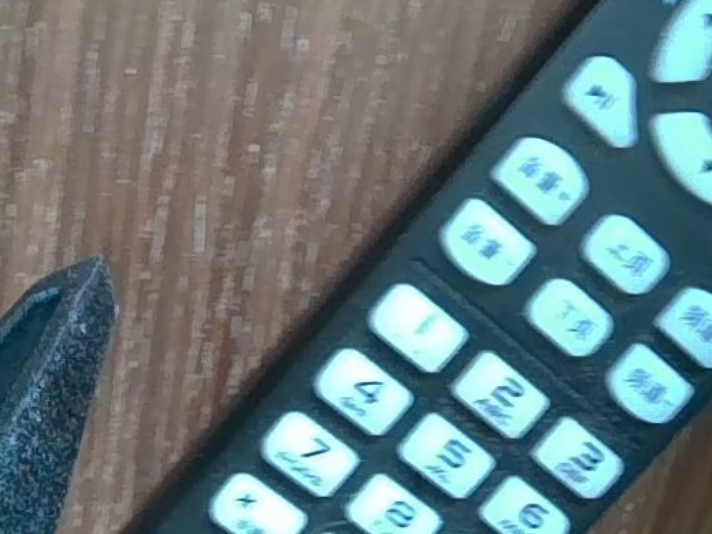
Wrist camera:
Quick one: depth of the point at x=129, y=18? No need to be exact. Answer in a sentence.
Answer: The distance between the lens and the point at x=129, y=18 is 12 centimetres.
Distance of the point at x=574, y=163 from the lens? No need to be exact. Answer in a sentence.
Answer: The point at x=574, y=163 lies at roughly 11 centimetres from the camera.
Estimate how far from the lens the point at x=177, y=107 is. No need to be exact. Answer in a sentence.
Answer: The distance between the lens and the point at x=177, y=107 is 12 centimetres.
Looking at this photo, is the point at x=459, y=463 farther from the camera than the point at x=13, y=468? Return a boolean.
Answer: True
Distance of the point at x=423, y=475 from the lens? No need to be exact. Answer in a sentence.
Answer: The range from the camera to the point at x=423, y=475 is 12 centimetres.
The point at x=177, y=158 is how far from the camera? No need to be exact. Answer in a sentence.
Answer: The estimated depth of the point at x=177, y=158 from the camera is 12 centimetres.
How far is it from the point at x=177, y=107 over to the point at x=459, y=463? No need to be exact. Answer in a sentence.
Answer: distance from the point at x=177, y=107 to the point at x=459, y=463 is roughly 6 centimetres
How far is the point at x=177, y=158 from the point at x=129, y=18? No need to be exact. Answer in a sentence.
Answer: The estimated distance from the point at x=129, y=18 to the point at x=177, y=158 is 2 centimetres.
